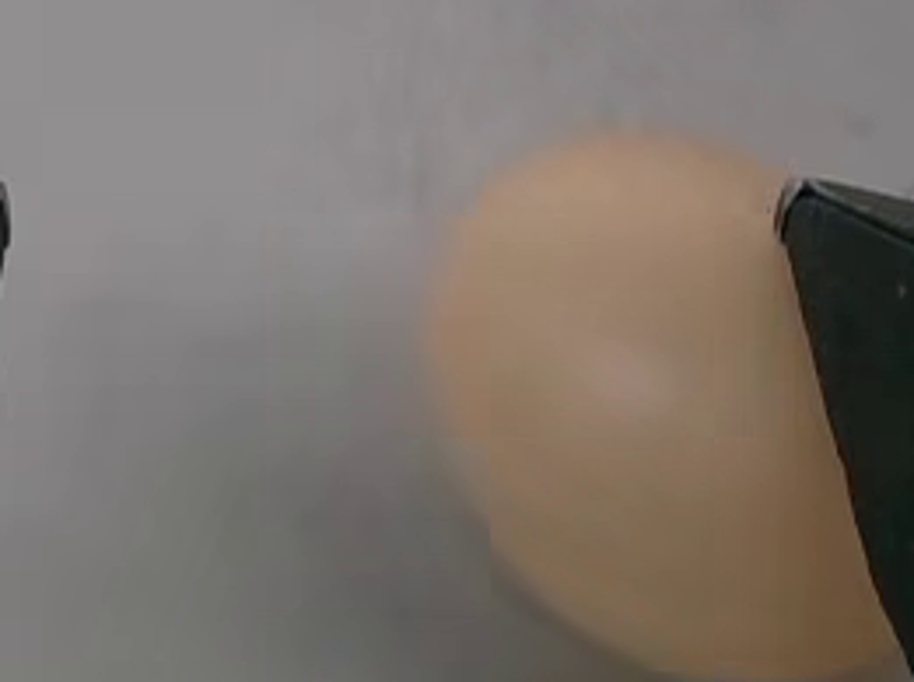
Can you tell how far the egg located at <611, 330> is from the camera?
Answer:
10 cm.
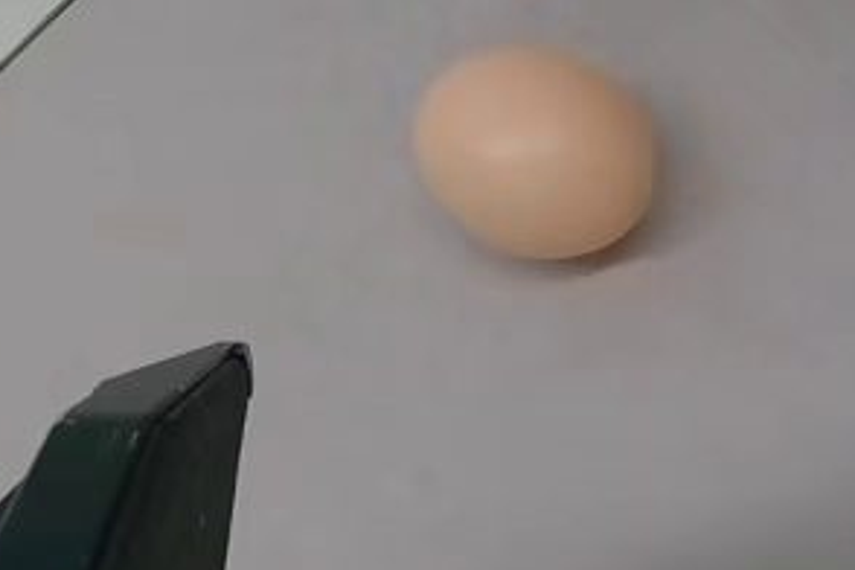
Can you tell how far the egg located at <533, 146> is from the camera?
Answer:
20 cm.
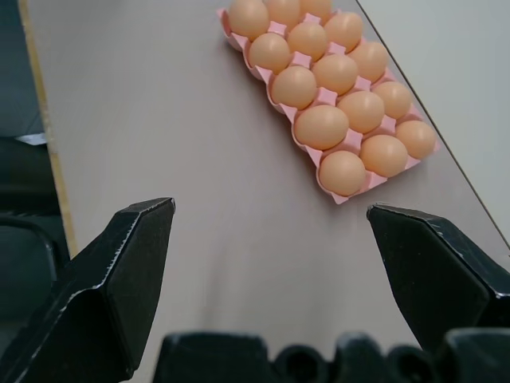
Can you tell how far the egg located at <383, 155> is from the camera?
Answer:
27 cm.
